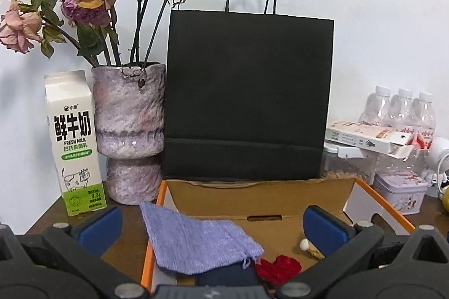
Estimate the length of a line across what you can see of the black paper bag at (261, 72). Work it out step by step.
Actual size ≈ 24.6 cm
Endpoints: (167, 66), (330, 77)
Size in the image = √((330 − 167)² + (77 − 66)²) = 163 px
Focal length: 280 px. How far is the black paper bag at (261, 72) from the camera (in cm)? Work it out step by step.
Distance = focal length × actual size / size in the image = 280 × 24.6 / 163 = 42.3 cm
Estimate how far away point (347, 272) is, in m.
0.07
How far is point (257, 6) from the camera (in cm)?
48.1
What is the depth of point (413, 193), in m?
0.42
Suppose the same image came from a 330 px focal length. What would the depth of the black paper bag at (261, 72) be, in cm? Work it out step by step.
Distance = focal length × actual size / size in the image = 330 × 24.6 / 163 = 49.8 cm
